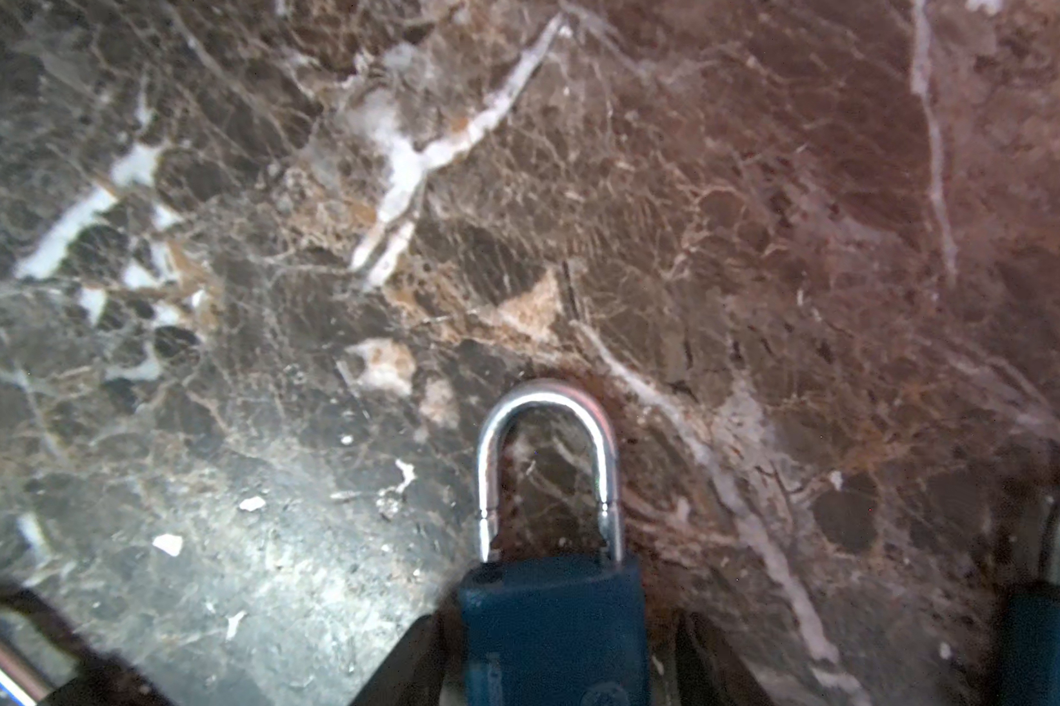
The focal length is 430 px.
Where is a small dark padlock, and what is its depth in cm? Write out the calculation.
Position in the image: (557, 668)
Endpoints: (463, 580), (638, 565)
Span in the image = sqrt((638 - 463)**2 + (580 - 565)**2) = 176 px
True span ~ 3.6 cm
Distance = focal length * true span / span in the image = 430 * 3.6 / 176 = 8.8 cm
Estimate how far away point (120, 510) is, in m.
0.095
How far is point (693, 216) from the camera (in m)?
0.099
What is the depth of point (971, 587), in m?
0.102
